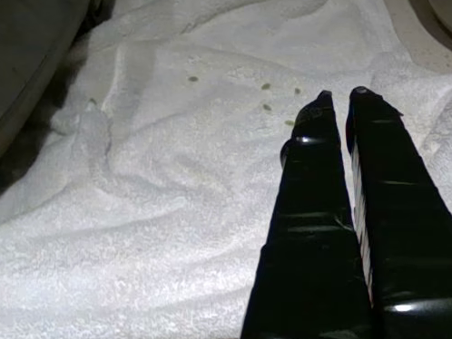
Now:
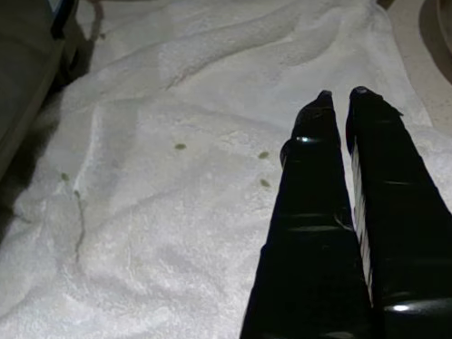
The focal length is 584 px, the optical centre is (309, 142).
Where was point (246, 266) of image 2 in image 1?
[250, 172]
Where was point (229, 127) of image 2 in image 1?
[235, 64]
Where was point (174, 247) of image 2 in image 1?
[189, 154]
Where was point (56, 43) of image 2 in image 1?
out of view
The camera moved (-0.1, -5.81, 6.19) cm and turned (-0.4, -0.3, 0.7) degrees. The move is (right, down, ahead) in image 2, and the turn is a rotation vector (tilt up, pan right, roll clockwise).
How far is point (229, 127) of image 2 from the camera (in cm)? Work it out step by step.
Same point in image 1: (235, 64)
Lens distortion: small
Corrected for the turn = (235, 64) rotated by (0.4, 0.3, -0.7) degrees = (237, 61)
Parallax in y = 61 - 127 = -66 px
Pixels from centre = 61 - 142 = -81 px
Depth = (focal length * move down - pixels from centre * move ahead) / parallax = (584 * (-5.81) - (-81) * 6.19) / (-66) = (-3393.04 - (-501.39)) / (-66) = -2891.65 / (-66) = 43.8 cm
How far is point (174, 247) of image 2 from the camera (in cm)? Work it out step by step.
Same point in image 1: (189, 154)
Lens distortion: small
Corrected for the turn = (189, 154) rotated by (0.4, 0.3, -0.7) degrees = (192, 151)
Parallax in y = 151 - 247 = -96 px
Pixels from centre = 151 - 142 = 9 px
Depth = (focal length * move down - pixels from centre * move ahead) / parallax = (584 * (-5.81) - 9 * 6.19) / (-96) = (-3393.04 - 55.71) / (-96) = -3448.75 / (-96) = 35.9 cm
